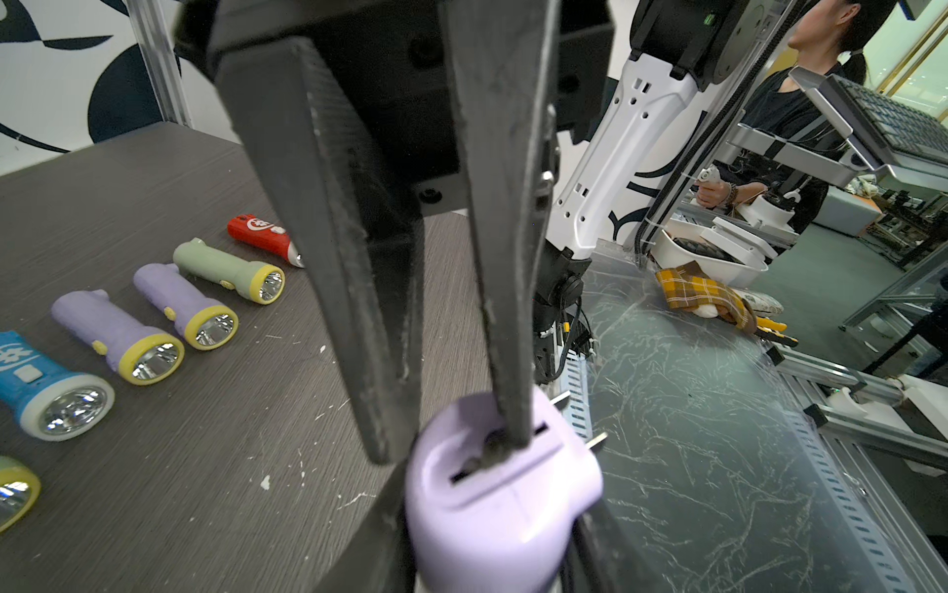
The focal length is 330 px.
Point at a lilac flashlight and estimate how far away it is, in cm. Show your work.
Position in the image: (205, 322)
Opposite edges: (138, 269), (228, 340)
Size in pixels = sqrt((228 - 138)^2 + (340 - 269)^2) = 115 px
True size: about 12.4 cm
Depth = focal length * true size / size in pixels = 330 * 12.4 / 115 = 35.6 cm
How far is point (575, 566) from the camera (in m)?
0.068
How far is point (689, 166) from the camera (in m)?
0.631
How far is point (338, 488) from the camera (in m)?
0.299
